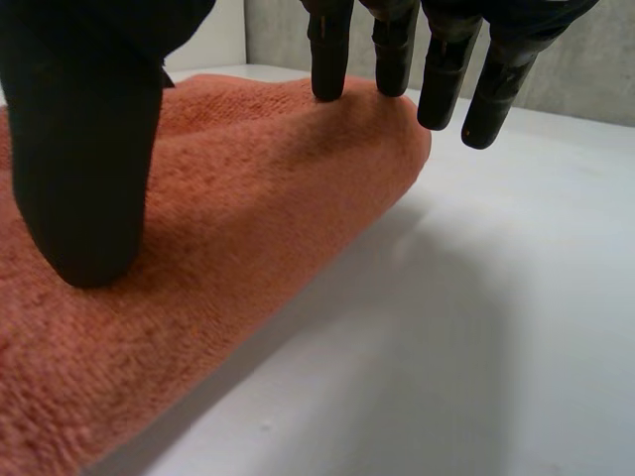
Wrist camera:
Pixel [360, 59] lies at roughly 69.2 cm from the camera.
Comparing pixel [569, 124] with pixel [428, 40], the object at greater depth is pixel [428, 40].
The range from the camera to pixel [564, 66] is 51.0 cm.
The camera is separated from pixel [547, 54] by 51.6 cm.
